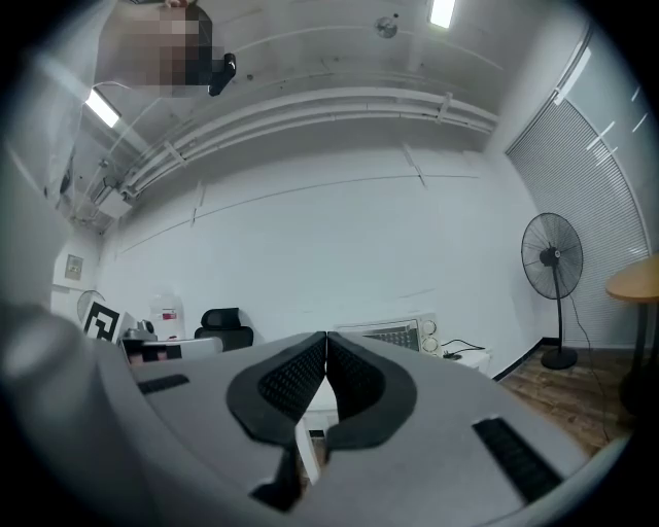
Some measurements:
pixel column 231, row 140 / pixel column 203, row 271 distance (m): 1.3
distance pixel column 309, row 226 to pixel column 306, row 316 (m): 0.7
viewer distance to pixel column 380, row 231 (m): 1.2
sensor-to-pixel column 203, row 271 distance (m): 1.2
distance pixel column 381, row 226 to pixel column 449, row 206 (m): 0.8
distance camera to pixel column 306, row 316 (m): 1.1
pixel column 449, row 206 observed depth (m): 1.2
